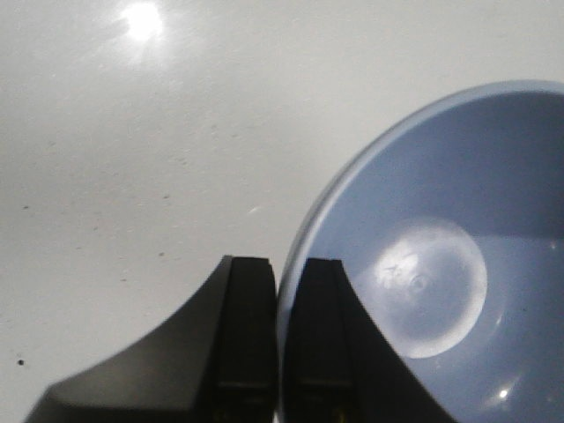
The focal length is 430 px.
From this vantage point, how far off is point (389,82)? 11.3 inches.
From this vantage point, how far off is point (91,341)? 9.5 inches.
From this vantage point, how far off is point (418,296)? 6.4 inches.
